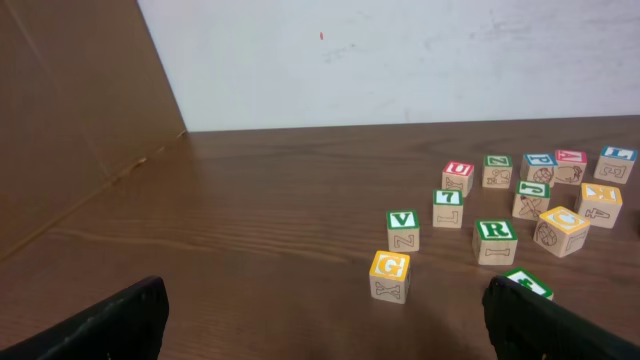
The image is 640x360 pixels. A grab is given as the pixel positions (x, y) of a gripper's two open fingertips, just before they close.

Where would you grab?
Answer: [[533, 223], [587, 256]]

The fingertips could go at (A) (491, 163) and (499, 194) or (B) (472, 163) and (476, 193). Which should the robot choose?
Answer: A

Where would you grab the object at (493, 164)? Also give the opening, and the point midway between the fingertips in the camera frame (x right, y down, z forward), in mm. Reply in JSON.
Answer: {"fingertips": [[474, 169], [508, 191]], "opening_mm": 58, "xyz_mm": [206, -1, 397]}

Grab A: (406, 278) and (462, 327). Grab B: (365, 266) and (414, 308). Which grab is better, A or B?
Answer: B

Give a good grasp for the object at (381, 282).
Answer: [[363, 277], [421, 289]]

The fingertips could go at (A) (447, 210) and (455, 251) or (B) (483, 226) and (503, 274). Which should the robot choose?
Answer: B

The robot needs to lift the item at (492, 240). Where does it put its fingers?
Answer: [[462, 248], [523, 249]]

